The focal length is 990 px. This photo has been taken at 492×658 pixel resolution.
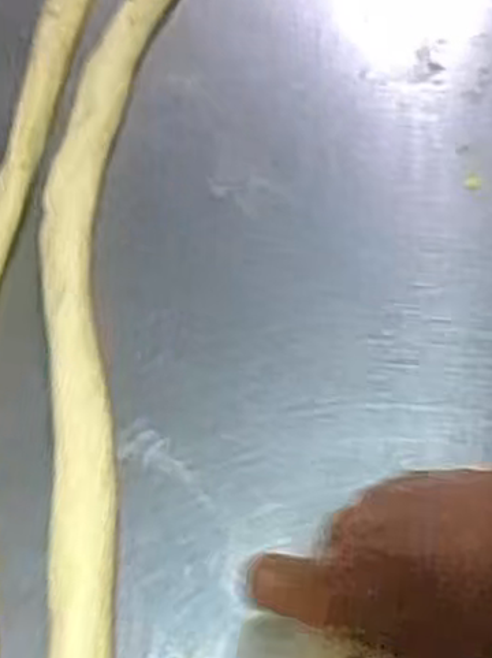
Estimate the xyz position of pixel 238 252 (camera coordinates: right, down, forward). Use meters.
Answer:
(-0.005, -0.052, 0.671)

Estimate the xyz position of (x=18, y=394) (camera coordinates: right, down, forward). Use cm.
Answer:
(-13.5, 3.9, 60.7)

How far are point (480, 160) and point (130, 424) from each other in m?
0.30

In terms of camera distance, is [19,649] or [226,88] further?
[226,88]

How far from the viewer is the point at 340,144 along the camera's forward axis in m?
0.71

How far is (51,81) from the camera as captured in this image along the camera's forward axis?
0.77m

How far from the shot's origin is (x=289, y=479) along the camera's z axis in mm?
581

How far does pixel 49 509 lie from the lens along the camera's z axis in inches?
23.17

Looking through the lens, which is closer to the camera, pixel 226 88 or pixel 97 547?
pixel 97 547

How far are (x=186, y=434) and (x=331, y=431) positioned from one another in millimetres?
86

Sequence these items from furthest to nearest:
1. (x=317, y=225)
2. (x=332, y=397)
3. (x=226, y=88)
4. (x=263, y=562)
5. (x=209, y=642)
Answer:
(x=226, y=88)
(x=317, y=225)
(x=332, y=397)
(x=209, y=642)
(x=263, y=562)

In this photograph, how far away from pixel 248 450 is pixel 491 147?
0.930 ft

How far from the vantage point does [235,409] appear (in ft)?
1.99

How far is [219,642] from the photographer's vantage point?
1.777 feet

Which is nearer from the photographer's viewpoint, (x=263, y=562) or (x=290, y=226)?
(x=263, y=562)

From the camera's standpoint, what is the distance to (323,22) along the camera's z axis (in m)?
0.78

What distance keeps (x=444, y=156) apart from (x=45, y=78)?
12.32 inches

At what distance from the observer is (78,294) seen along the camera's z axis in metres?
0.66

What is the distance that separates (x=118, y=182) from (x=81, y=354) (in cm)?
14.5

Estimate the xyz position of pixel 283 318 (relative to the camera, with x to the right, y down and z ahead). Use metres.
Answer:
(0.024, -0.007, 0.639)

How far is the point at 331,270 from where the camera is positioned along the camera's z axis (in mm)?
652

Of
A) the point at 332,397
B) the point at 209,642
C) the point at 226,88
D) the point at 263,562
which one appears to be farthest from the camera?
the point at 226,88

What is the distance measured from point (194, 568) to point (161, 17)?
437 millimetres
